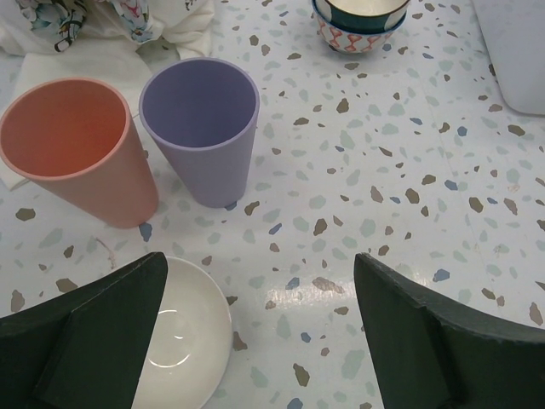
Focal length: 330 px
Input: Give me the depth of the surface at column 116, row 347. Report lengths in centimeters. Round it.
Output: Depth: 10 cm.
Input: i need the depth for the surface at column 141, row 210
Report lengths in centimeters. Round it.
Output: Around 31 cm.
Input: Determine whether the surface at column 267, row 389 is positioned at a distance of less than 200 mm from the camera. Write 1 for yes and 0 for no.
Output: 0
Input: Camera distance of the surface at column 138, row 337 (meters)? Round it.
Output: 0.12 m or so.
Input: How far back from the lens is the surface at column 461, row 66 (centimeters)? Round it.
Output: I'd estimate 45 cm.
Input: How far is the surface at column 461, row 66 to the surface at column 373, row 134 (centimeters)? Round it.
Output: 18 cm
